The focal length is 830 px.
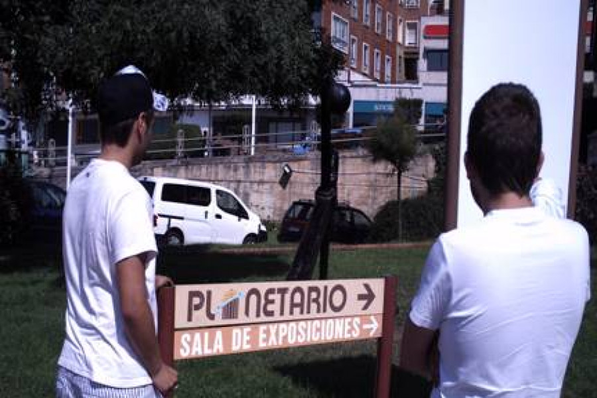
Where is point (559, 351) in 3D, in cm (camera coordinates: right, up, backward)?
(70, -41, -224)

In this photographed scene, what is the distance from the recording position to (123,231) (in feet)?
8.47

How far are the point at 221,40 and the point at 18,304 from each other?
3.89m

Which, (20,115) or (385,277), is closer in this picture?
(385,277)

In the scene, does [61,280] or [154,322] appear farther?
[61,280]

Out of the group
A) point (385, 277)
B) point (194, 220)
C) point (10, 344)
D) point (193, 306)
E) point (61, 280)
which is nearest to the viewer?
point (193, 306)

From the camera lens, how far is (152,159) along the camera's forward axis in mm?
36375

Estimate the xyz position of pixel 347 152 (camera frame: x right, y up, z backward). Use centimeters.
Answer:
(199, 191, -3403)

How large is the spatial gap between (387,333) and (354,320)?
291mm

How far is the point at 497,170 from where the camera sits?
2.14 metres

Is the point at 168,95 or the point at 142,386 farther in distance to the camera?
the point at 168,95

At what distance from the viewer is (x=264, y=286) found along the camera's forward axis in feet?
13.0

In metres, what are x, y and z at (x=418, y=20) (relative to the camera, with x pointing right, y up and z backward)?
(10.09, 14.92, -69.81)

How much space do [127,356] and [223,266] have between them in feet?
33.2

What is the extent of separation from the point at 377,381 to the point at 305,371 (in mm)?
2045

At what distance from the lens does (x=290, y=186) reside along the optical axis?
109 feet

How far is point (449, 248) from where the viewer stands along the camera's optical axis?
2119mm

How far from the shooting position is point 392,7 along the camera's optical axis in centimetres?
6719

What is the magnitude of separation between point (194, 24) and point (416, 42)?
64.9 metres

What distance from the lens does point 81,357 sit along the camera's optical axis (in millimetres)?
2691

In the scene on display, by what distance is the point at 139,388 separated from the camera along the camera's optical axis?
269 centimetres

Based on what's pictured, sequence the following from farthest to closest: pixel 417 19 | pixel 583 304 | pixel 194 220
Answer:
1. pixel 417 19
2. pixel 194 220
3. pixel 583 304

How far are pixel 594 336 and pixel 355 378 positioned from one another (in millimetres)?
2621
